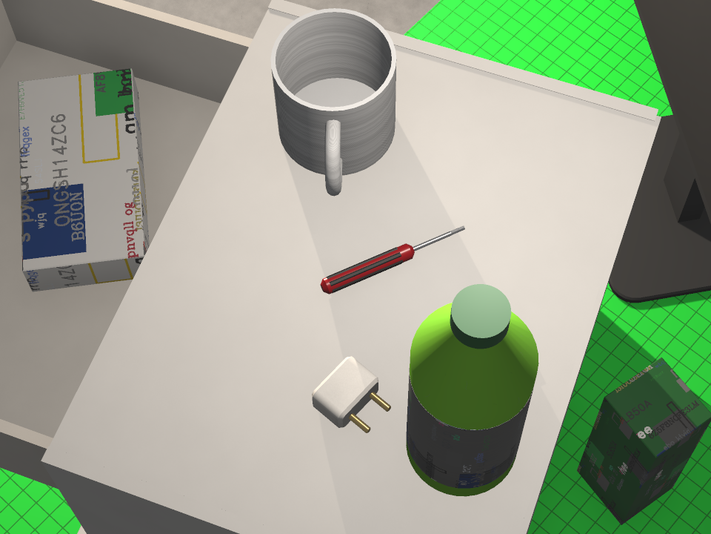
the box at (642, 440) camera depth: 120.3cm
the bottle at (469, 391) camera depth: 72.1cm
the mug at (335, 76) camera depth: 98.2cm
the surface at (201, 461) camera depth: 85.7cm
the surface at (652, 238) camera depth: 150.4cm
